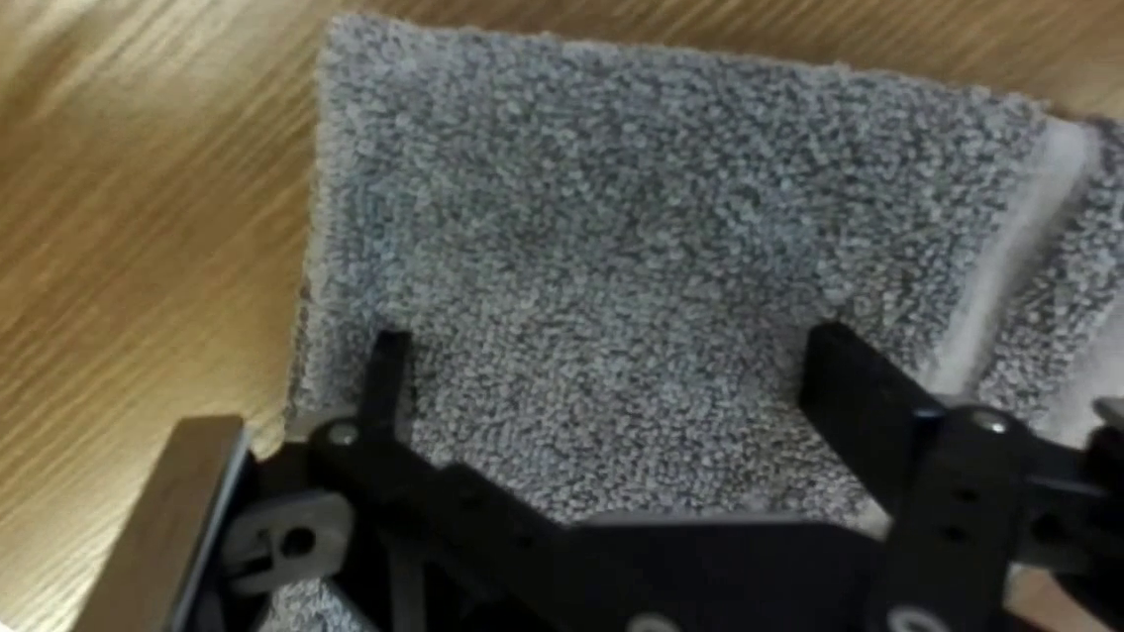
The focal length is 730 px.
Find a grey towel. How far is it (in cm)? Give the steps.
Pixel: (606, 209)
Edge pixels: (310, 252), (961, 320)
Size in pixels = √((961 - 310)² + (320 - 252)²) = 655 px
Physical size ≈ 14.0 cm
Distance from the camera = focal length × physical size / size in pixels = 730 × 14.0 / 655 = 15.6 cm
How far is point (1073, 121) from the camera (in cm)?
15.1
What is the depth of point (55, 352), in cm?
17.1
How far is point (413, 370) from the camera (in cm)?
16.0
